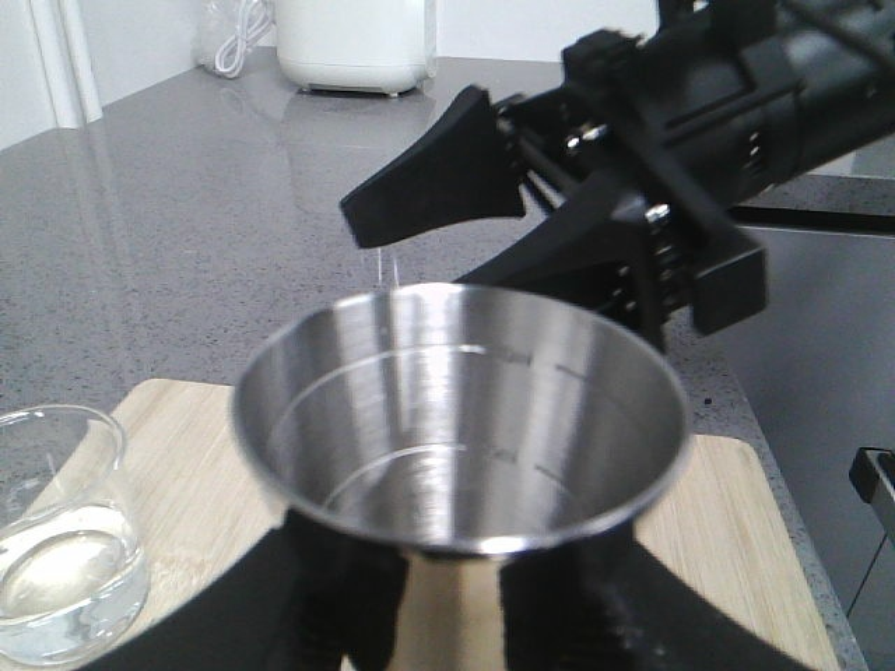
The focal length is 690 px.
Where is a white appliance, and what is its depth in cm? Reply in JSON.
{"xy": [355, 42], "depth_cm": 89.2}
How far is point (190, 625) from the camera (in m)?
0.065
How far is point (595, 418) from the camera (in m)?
0.119
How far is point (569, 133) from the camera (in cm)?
23.9
